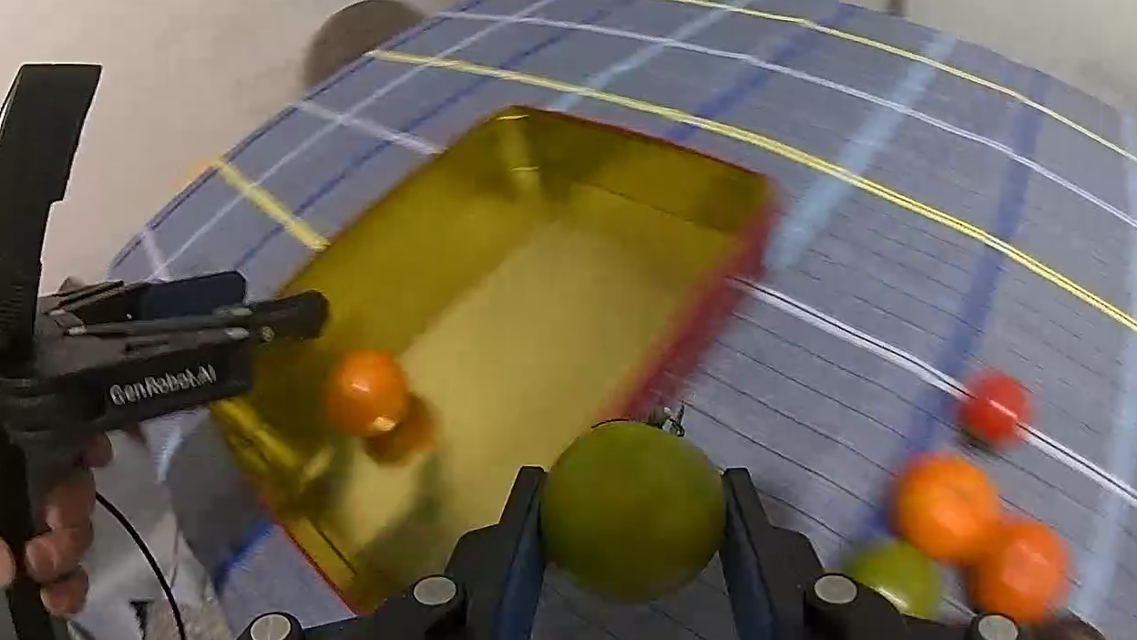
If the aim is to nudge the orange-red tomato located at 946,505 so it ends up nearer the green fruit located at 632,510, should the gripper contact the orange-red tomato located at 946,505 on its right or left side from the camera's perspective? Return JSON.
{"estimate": "right"}
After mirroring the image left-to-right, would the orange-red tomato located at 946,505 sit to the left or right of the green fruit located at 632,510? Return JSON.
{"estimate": "left"}
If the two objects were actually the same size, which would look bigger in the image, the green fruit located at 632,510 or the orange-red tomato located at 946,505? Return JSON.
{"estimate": "the green fruit"}
